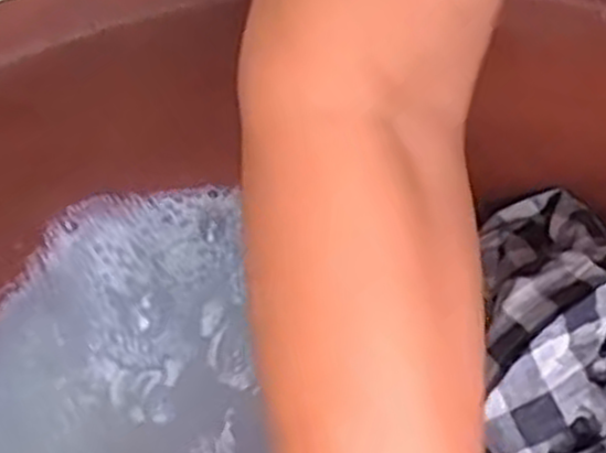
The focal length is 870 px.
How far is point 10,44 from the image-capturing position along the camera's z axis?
37.5 cm

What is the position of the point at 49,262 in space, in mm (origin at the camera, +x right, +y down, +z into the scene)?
(-129, 17, 451)

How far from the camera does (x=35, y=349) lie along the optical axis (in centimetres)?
43.2

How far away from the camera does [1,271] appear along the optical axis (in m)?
0.444

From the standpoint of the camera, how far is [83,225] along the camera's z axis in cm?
45.0

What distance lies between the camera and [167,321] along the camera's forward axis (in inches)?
17.39

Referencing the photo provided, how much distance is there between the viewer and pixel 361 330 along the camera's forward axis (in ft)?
0.817

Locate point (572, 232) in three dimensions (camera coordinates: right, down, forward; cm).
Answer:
(13.0, 0.2, 42.2)

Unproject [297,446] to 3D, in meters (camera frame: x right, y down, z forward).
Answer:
(-0.001, 0.060, 0.248)

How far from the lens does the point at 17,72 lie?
37.7 cm

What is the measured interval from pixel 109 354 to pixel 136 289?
0.111 ft

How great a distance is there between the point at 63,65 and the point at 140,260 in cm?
11.4

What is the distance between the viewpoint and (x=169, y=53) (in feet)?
1.308

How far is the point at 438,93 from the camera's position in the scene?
0.853 feet

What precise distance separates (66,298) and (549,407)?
23.4 centimetres

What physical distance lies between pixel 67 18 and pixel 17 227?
0.110 meters
